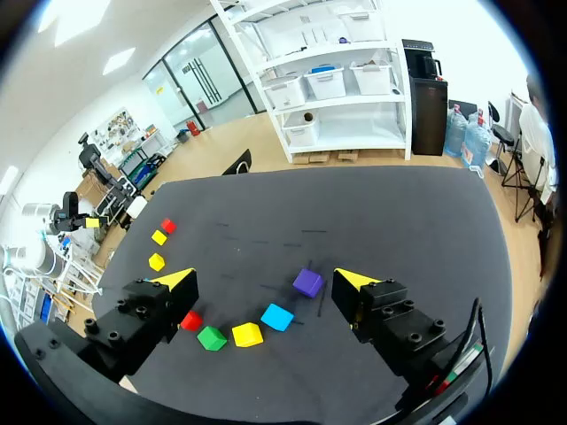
Farther one, the point at <178, 65> or the point at <231, 352>?
[a] the point at <231, 352> [b] the point at <178, 65>
b
i need the depth for the point at <135, 100>
[a] 2.9 m [b] 1.6 m
a
The point at <399, 134> closer than the point at <286, 274>?
[a] Yes [b] No
b
How far does the point at <400, 154> sit from the point at <178, 65>?
[a] 6.2 m [b] 4.1 m
b
i need the depth for the point at <400, 154>
[a] 1.4 m [b] 0.6 m
a
Compute the depth of the point at <244, 59> in camera coordinates.
[a] 1.0 m [b] 1.9 m
a
What's the 3D distance the point at <231, 352> to the point at <244, 59>?
[a] 0.5 m [b] 0.8 m [c] 1.5 m
c
For the log: distance between the point at <286, 274> and the point at <399, 134>?
[a] 1.7 m [b] 16.1 m [c] 7.6 m [d] 3.6 m
a
